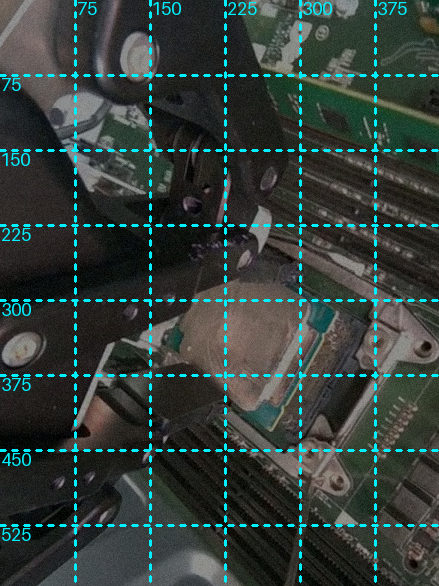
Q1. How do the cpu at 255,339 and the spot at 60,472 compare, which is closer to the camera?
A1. the spot at 60,472

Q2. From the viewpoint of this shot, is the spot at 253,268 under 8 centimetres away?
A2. no

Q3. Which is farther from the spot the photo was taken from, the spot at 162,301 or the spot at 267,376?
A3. the spot at 267,376

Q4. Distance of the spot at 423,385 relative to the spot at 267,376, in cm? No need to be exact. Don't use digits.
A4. five centimetres

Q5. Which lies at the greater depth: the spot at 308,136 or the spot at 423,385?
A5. the spot at 308,136

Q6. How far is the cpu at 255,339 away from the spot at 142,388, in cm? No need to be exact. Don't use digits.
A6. four centimetres

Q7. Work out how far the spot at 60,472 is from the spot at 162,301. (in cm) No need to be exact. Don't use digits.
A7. four centimetres

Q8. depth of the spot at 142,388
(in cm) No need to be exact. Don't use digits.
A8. thirteen centimetres

